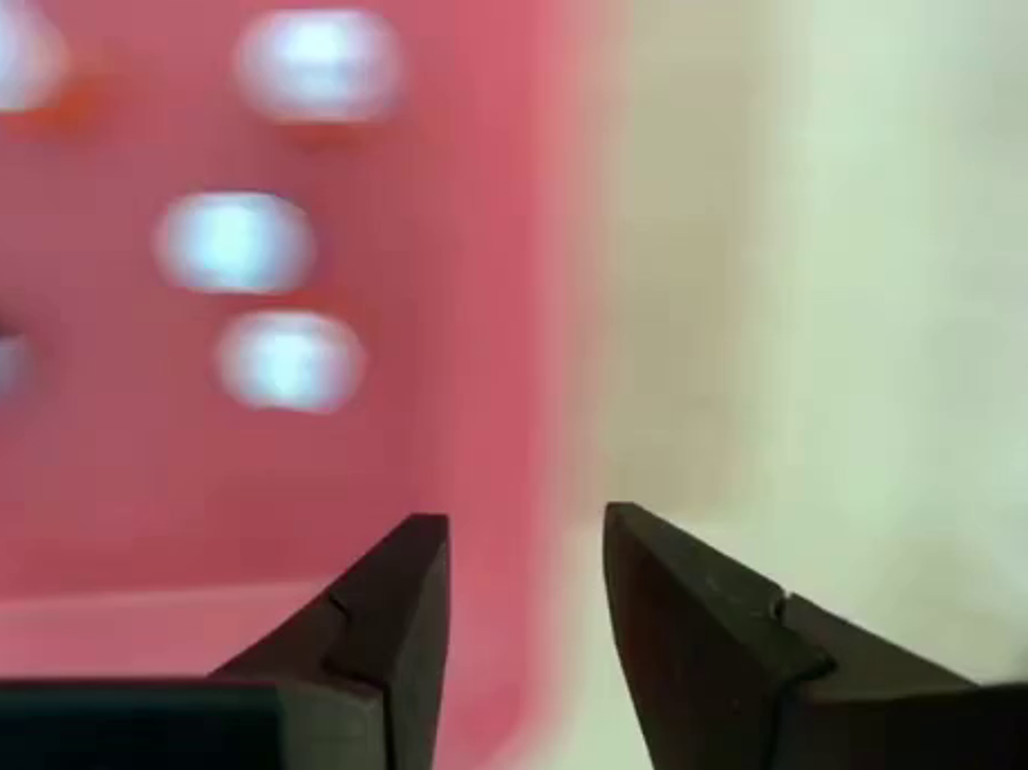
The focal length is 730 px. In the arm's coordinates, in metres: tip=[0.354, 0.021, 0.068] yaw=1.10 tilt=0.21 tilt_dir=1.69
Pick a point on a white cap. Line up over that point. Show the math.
White cap: at (316, 66)
Where the gripper would land: (443, 407)
Gap right in the picture ≈ -0.028 m
Gap up in the picture ≈ 0.070 m
Picture right, in the arm's axes = (cos(yaw), sin(yaw)) = (cos(1.10), sin(1.10)) = (0.454, 0.891)
Picture up, in the arm's axes = (-sin(yaw), cos(yaw)) = (-0.891, 0.454)
Move = gap right × picture right + gap up × picture up = -0.028 × (0.454, 0.891) + 0.070 × (-0.891, 0.454) = (-0.075, 0.007) m
New position = tip + move = (0.354, 0.021) + (-0.075, 0.007) = (0.279, 0.028) m
Distance to move = √((-0.075)² + 0.007²) = 0.075 m
Lined up to begin with (within 0.02 m)? 0.075 ≥ 0.02, so no
